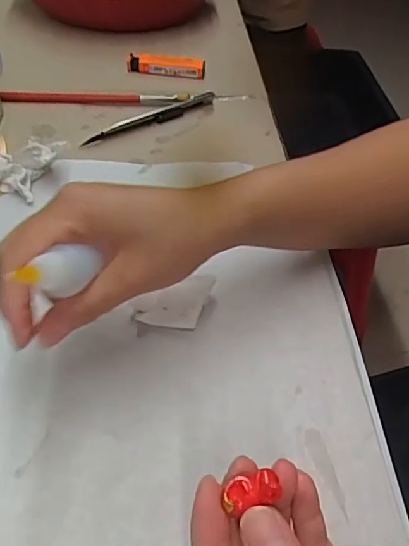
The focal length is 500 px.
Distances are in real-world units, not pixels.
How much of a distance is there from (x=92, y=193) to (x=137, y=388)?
10.8cm

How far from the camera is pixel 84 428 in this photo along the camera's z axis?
25.8 cm

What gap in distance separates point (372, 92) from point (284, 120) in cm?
20.9

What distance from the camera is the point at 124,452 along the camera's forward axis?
0.248 metres

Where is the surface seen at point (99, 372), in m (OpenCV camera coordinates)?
(-0.058, 0.056, 0.283)

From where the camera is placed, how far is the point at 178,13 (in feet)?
2.035

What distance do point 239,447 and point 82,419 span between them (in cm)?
8.2

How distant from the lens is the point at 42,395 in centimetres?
27.2

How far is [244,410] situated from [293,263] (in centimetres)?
11.6

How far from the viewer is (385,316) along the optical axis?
1.135m

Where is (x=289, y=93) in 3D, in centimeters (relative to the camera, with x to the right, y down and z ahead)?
(17.9, -36.9, 105.5)

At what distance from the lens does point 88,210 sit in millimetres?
228

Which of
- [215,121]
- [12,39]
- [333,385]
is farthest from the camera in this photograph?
[12,39]

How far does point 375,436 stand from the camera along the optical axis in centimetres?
25.2

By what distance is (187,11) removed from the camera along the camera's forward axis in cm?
62.3

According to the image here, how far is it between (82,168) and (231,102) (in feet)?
0.565

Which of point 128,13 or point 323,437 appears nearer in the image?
point 323,437

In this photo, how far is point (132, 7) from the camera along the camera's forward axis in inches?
23.47

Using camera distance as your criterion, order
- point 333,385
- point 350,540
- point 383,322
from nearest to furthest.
point 350,540 → point 333,385 → point 383,322

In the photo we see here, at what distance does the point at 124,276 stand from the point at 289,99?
0.929 m

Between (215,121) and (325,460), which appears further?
(215,121)

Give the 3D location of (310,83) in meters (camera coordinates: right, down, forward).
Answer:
(0.220, -0.386, 1.043)

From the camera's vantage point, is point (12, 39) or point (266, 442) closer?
point (266, 442)
